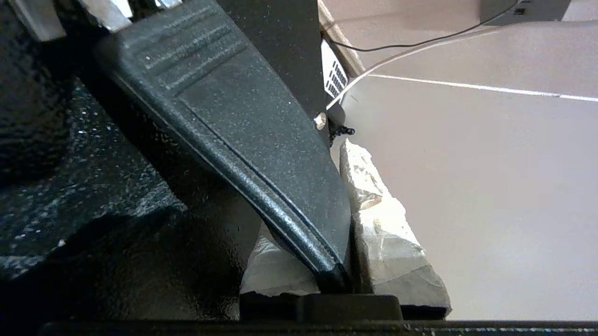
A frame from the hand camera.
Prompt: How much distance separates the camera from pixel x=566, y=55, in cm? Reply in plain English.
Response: Pixel x=566, y=55 sits 45.6 centimetres from the camera.

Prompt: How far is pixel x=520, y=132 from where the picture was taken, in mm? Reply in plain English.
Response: Pixel x=520, y=132 lies at roughly 589 millimetres from the camera.

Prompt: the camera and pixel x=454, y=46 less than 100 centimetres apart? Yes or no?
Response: Yes

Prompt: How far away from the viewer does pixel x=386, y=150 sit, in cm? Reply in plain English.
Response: The camera sees pixel x=386, y=150 at a depth of 71.7 centimetres.

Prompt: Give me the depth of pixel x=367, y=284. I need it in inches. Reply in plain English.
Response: The distance from the camera to pixel x=367, y=284 is 3.0 inches.

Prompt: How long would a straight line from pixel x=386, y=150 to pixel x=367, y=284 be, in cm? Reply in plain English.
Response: The distance of pixel x=386, y=150 from pixel x=367, y=284 is about 67.4 centimetres.

